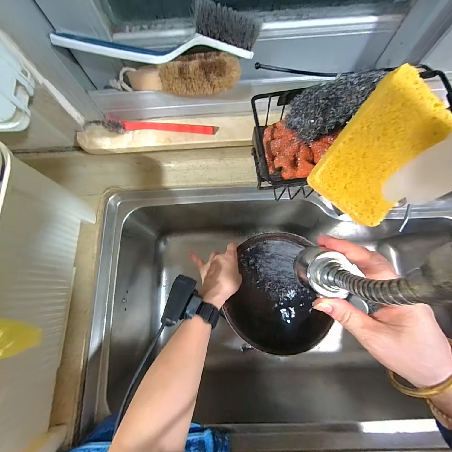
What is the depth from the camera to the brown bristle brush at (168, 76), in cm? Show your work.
Edge pixels: (110, 80), (241, 72)
True size parallel to the image plane ≈ 17.6 cm
Size in pixels = √((241 - 110)² + (80 - 72)²) = 131 px
Focal length ≈ 210 px
Depth = focal length · true size / size in pixels = 210 · 17.6 / 131 = 28.2 cm
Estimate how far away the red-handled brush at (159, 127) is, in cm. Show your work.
Edge pixels: (84, 124), (217, 130)
True size parallel to the image plane ≈ 20.7 cm
Size in pixels = √((217 - 84)² + (130 - 124)²) = 133 px
Depth = focal length · true size / size in pixels = 210 · 20.7 / 133 = 32.7 cm
